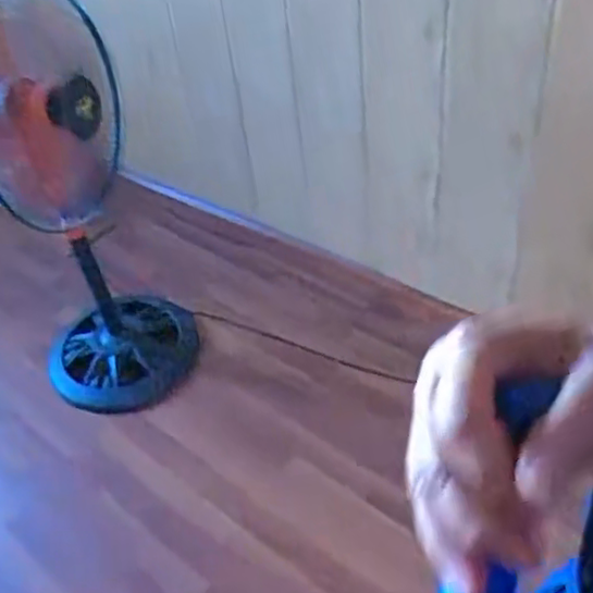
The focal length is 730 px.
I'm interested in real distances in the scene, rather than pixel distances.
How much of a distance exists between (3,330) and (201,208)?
0.67 meters

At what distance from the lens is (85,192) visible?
1503 millimetres

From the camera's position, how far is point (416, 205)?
188.8 centimetres

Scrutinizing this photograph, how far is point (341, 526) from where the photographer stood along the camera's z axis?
4.373ft

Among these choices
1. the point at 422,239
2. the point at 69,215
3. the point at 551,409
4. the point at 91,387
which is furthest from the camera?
the point at 422,239

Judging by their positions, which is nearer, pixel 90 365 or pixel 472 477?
pixel 472 477

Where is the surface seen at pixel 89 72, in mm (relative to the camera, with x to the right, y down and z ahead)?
(-421, -456, 1473)

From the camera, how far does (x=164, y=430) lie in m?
1.63

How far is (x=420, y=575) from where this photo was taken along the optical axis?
126.4cm

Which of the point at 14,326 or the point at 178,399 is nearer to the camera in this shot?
the point at 178,399

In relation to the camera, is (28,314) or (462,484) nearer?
(462,484)

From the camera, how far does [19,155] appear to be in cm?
134.3

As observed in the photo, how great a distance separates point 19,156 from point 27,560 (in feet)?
2.68

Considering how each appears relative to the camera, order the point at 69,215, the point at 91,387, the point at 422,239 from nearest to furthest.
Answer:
the point at 69,215
the point at 91,387
the point at 422,239

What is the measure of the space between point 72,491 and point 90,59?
89.5 centimetres

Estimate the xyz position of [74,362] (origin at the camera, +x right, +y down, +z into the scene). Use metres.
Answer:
(-0.540, 0.161, 1.741)

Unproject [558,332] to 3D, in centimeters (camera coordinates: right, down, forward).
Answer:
(10.1, 1.4, 29.3)

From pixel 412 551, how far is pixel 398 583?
0.06m

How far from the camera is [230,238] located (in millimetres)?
2056

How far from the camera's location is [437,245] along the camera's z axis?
6.609 ft

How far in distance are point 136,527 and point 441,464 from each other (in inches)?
53.95

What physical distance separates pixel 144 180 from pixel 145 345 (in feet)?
2.40

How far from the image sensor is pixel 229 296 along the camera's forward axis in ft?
6.12
